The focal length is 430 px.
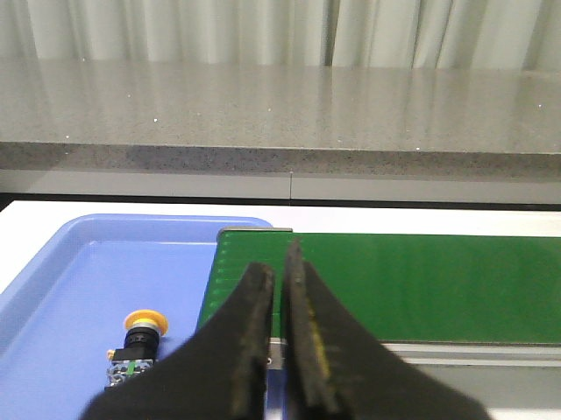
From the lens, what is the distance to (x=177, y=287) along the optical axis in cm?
47.1

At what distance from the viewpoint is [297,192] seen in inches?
25.04

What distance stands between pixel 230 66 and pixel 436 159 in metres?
0.64

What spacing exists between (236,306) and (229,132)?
581 mm

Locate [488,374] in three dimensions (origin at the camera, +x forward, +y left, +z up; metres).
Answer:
(0.339, -0.161, -0.141)

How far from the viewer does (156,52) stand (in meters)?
1.08

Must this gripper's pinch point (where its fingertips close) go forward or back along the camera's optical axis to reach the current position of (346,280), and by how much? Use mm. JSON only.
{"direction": "forward", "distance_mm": 270}

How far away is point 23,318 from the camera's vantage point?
40.7 cm

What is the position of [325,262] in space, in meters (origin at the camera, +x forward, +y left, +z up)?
(0.409, -0.042, -0.066)

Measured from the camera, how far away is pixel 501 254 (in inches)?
16.58

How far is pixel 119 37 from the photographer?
108.4cm

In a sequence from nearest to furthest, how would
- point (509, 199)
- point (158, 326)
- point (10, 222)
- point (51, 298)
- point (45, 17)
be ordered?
point (158, 326) → point (51, 298) → point (10, 222) → point (509, 199) → point (45, 17)

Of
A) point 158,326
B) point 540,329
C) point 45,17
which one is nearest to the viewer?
point 540,329

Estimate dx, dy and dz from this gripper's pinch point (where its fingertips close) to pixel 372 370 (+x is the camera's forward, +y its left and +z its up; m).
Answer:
(-0.053, -0.014, 0.007)

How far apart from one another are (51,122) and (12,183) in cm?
10.7

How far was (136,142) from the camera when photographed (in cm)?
60.5

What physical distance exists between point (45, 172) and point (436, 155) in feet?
1.80

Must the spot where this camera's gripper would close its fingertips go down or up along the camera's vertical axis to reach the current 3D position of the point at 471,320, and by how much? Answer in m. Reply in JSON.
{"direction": "down", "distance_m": 0.067}

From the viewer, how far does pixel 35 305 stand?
0.43 m

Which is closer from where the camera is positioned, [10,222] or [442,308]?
[442,308]

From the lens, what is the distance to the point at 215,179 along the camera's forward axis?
0.63 m

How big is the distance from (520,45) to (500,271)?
2.874ft

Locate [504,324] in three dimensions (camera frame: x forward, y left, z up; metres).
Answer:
(0.338, -0.173, -0.102)

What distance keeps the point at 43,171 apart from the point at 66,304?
0.26 meters

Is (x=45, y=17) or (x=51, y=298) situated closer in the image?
(x=51, y=298)

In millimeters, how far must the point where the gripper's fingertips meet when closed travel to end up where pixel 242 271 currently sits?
289

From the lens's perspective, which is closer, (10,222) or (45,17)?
(10,222)
